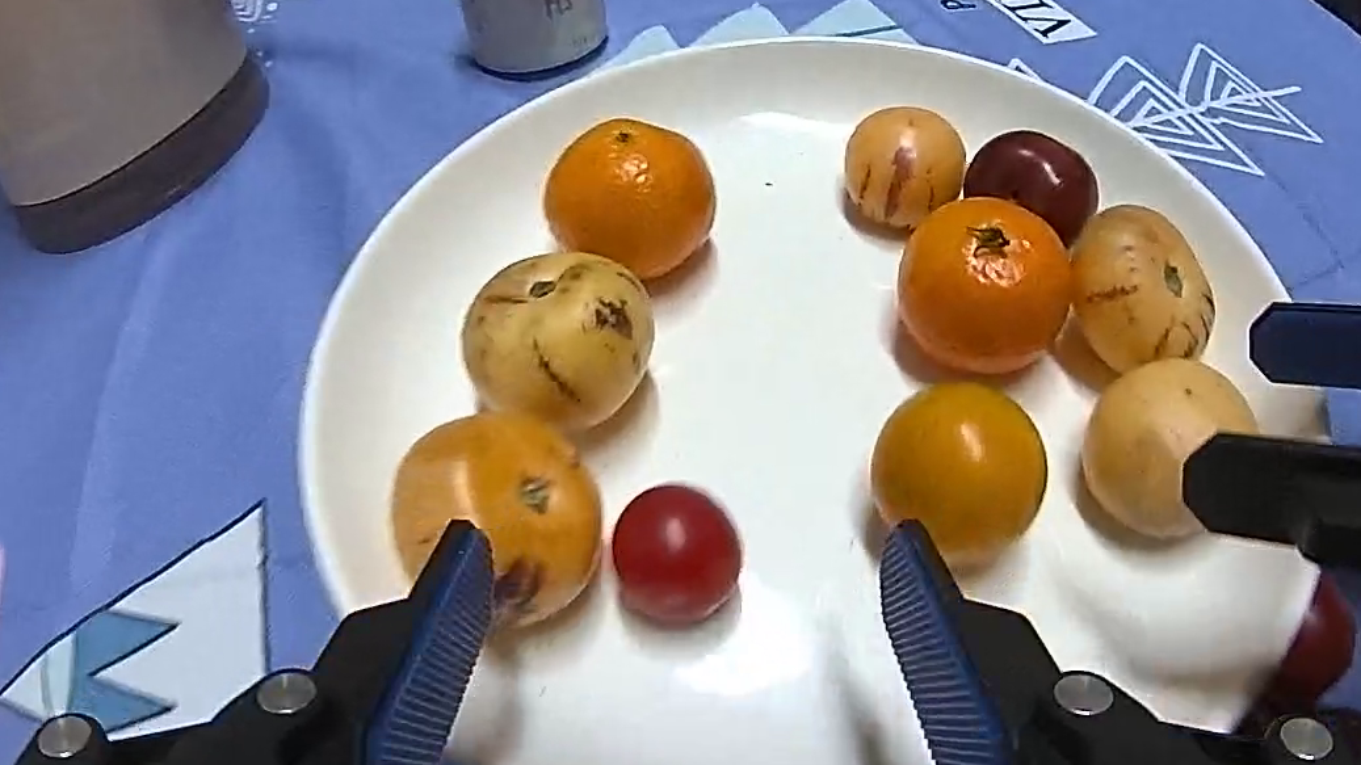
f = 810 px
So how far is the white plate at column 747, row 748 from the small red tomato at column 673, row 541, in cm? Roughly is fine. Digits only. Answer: 5
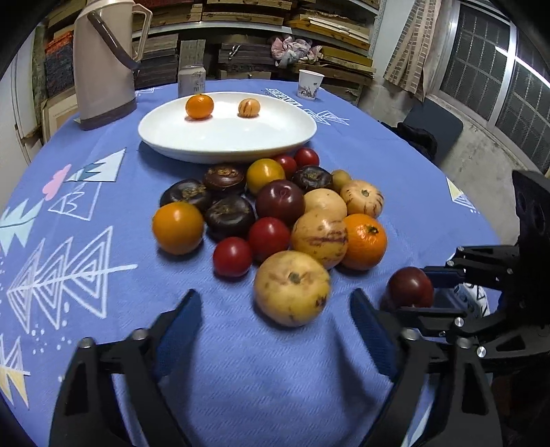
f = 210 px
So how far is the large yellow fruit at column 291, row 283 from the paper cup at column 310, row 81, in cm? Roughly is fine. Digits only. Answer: 57
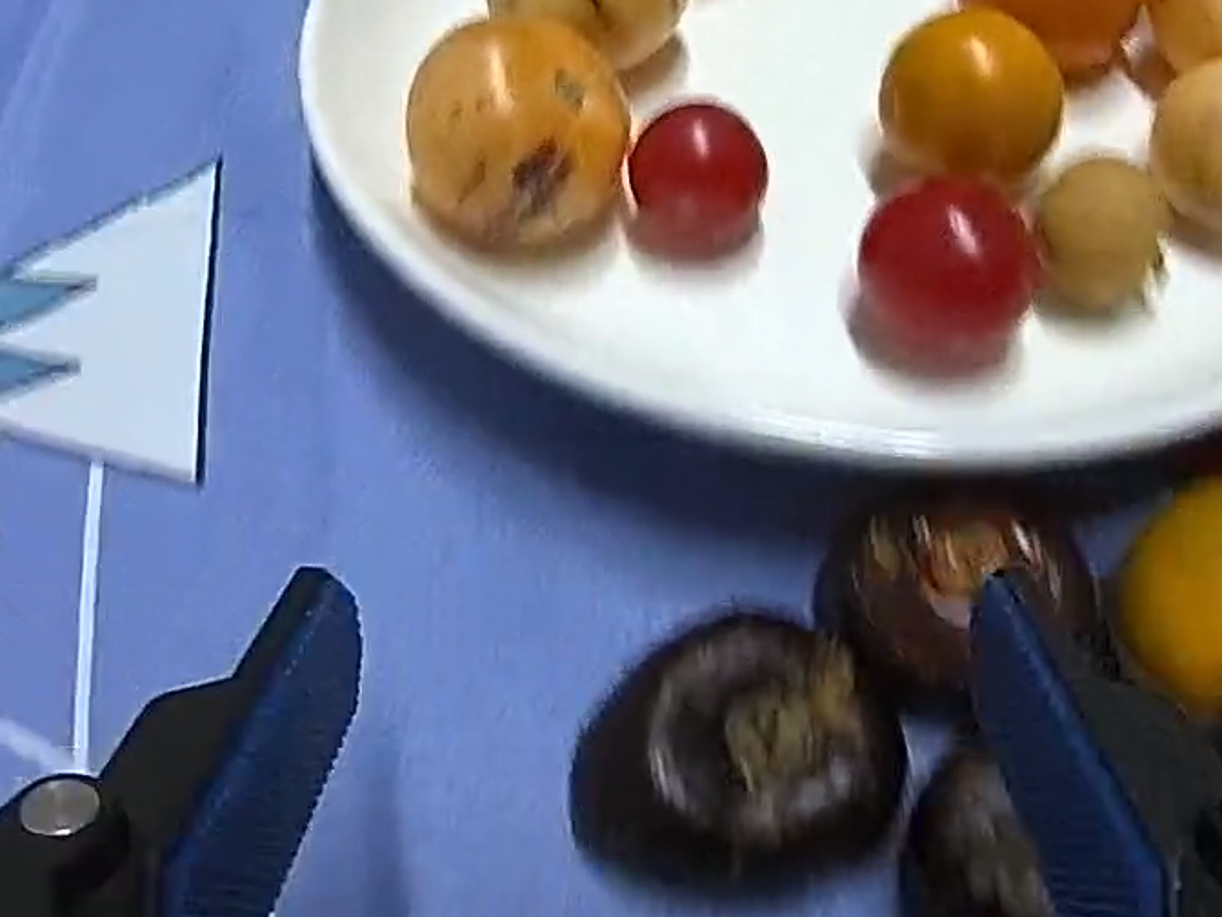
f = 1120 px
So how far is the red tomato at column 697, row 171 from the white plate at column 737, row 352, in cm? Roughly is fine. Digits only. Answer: 3
